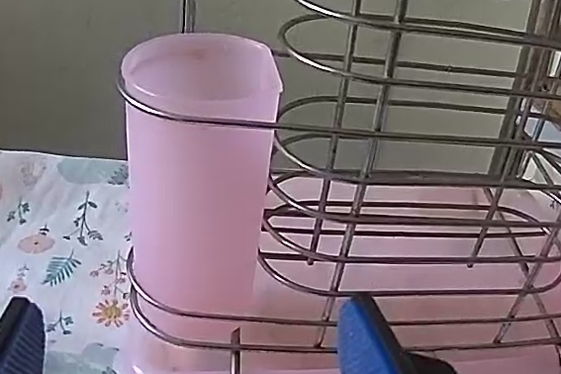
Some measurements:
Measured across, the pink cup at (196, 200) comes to 53 mm.
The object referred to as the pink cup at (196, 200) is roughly 137 mm long.
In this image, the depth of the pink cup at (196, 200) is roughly 232 mm.
